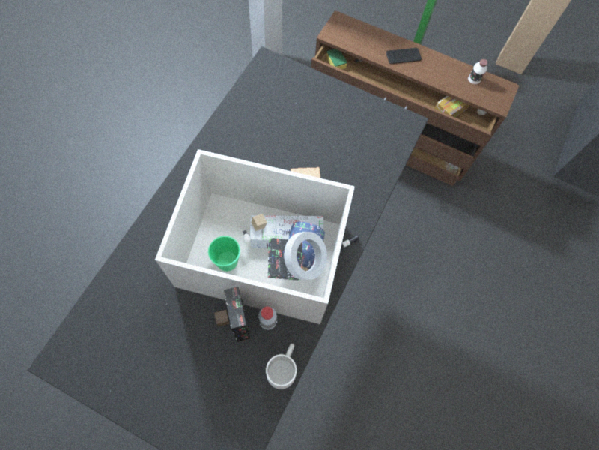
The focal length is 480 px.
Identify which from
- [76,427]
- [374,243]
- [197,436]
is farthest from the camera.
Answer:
[374,243]

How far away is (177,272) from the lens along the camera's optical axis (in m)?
1.142

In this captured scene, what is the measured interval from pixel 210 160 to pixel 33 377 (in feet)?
4.835

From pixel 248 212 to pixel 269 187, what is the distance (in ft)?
0.468

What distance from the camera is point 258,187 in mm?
1289

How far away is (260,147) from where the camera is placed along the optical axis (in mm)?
1471

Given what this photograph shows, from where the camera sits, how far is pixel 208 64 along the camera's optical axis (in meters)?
2.746

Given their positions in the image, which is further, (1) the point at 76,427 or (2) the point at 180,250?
(1) the point at 76,427

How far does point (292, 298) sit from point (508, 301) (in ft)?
5.068

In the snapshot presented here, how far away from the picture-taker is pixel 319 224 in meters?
1.299

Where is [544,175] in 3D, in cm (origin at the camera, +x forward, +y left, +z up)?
(253.9, -129.3, 25.9)

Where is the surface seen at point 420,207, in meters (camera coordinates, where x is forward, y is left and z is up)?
(2.438, -0.612, 0.089)

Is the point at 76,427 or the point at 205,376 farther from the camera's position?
the point at 76,427

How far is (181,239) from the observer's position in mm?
1217

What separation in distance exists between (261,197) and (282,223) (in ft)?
0.343

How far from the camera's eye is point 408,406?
2.059 meters

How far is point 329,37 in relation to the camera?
212.9cm
